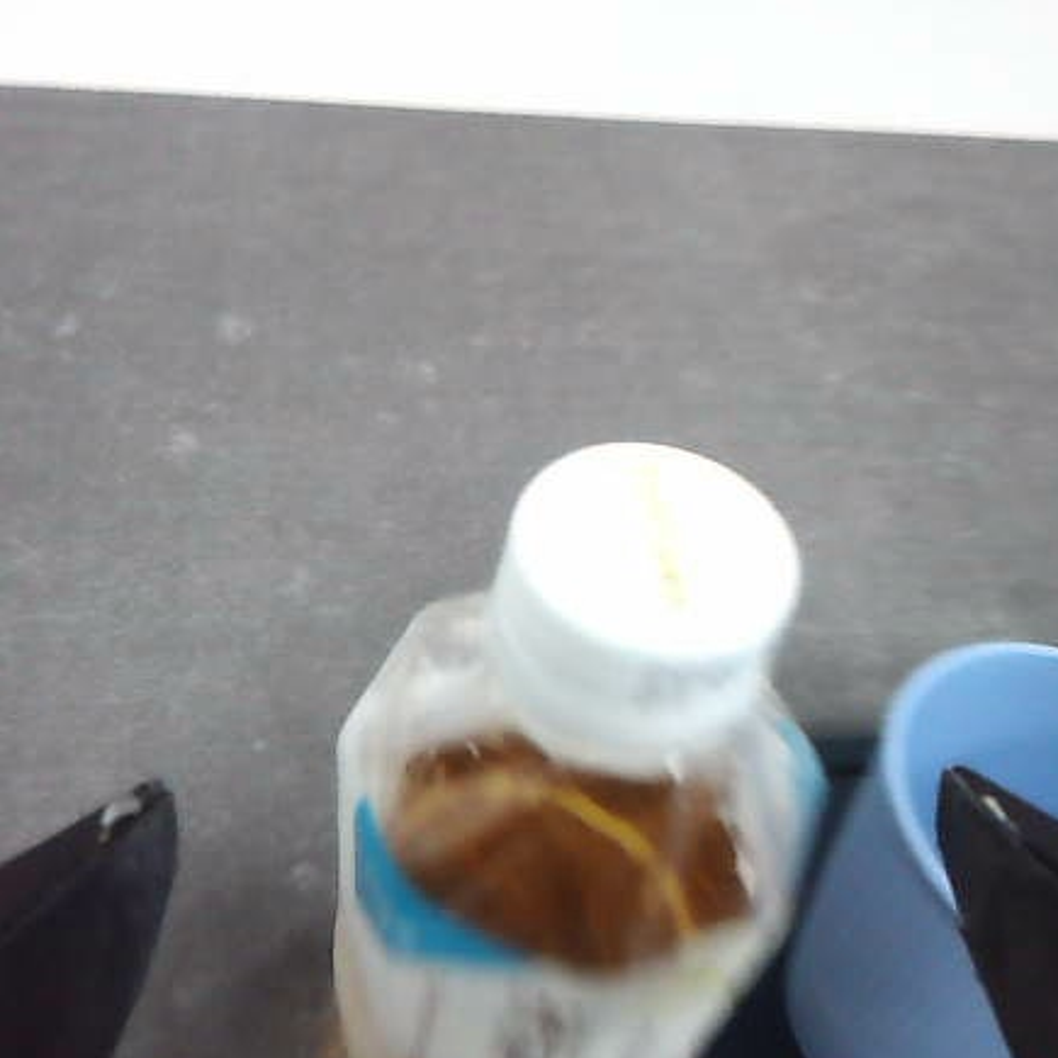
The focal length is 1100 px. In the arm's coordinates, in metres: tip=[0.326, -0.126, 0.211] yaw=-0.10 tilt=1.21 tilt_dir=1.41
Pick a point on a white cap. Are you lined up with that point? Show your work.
White cap: at (648, 572)
Going straight down, the gripper lands at: (564, 825)
Gap right in the picture ≈ 0.005 m
Gap up in the picture ≈ 0.011 m
Picture right, in the arm's axes = (cos(yaw), sin(yaw)) = (cos(-0.10), sin(-0.10)) = (0.995, -0.100)
Picture up, in the arm's axes = (-sin(yaw), cos(yaw)) = (0.100, 0.995)
Move = gap right × picture right + gap up × picture up = 0.005 × (0.995, -0.100) + 0.011 × (0.100, 0.995) = (0.006, 0.010) m
Goal = tip + move = (0.326, -0.126) + (0.006, 0.010) = (0.332, -0.116) m
Length of the move = √(0.006² + 0.010²) = 0.012 m
Lined up (within 0.02 m)? 0.012 < 0.02, so yes
